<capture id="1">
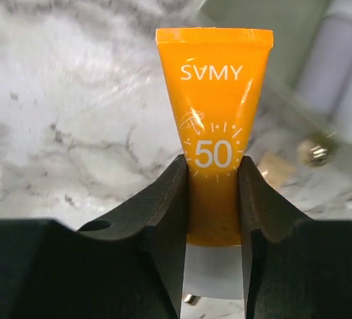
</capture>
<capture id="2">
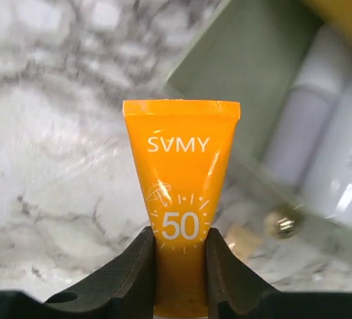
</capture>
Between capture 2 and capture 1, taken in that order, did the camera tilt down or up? down
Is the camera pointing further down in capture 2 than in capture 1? no
